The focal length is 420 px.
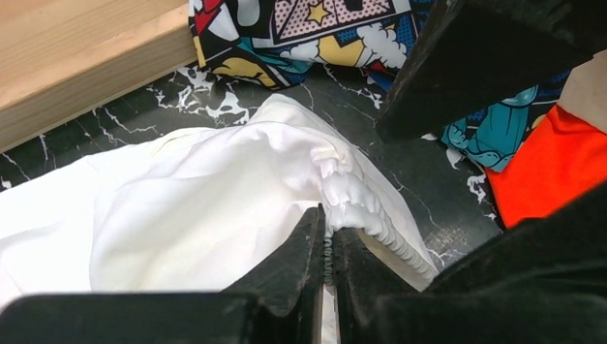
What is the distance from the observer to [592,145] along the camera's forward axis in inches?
13.38

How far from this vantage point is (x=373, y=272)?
0.292 ft

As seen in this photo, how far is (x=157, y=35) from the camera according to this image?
12.32 inches

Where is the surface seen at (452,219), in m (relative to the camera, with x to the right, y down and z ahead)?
(0.124, 0.039, 0.339)

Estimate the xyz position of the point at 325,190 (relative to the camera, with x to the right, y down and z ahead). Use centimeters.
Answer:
(0.8, 0.6, 13.9)

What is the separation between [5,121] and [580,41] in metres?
0.35

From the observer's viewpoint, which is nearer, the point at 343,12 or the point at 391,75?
the point at 343,12

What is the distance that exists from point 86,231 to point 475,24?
0.26m

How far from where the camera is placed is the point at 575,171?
1.108 feet

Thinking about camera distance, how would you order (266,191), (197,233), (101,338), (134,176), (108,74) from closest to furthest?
(101,338)
(266,191)
(197,233)
(134,176)
(108,74)

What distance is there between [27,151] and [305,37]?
0.24 metres

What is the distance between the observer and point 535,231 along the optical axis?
0.07m

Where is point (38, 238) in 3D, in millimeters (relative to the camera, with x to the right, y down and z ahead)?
(-177, 45, 292)

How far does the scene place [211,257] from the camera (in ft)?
0.70

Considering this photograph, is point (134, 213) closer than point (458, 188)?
Yes

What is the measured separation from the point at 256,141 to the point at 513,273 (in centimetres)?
11.7

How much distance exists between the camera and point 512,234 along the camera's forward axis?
79 mm

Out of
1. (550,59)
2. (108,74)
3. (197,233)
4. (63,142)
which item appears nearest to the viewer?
(550,59)

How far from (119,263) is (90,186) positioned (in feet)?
0.21

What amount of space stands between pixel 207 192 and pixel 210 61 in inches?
6.32

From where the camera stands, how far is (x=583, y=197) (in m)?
0.07

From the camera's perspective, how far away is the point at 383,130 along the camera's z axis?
0.14 m

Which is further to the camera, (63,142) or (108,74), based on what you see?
(63,142)
